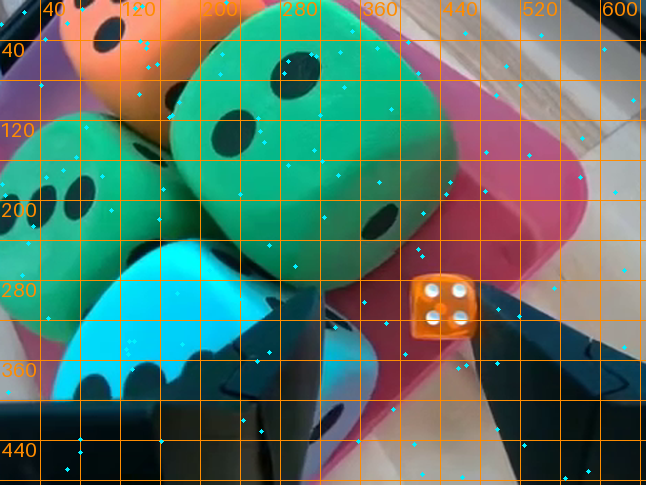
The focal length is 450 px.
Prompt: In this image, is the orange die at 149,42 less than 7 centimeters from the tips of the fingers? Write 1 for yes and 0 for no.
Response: 0

